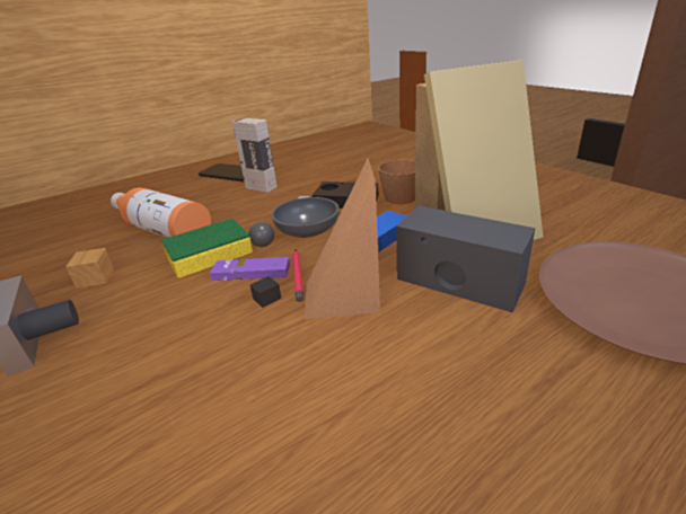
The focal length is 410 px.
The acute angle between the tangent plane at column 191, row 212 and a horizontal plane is 90 deg.
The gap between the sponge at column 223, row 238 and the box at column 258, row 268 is 9mm.
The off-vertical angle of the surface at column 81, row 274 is 0 deg.
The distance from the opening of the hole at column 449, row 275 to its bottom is 10mm.
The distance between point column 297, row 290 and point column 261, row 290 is 46mm.
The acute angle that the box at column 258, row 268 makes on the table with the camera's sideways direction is 1 deg.
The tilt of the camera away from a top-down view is 59 deg.
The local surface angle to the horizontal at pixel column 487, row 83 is 70 deg.
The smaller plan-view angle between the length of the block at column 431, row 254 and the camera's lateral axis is 34 deg.
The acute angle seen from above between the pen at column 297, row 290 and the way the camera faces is 5 deg.
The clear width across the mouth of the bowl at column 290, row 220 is 103mm.
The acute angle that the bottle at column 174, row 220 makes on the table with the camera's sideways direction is 35 deg.
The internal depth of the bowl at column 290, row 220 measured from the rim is 34mm.
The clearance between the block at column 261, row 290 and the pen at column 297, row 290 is 18mm.
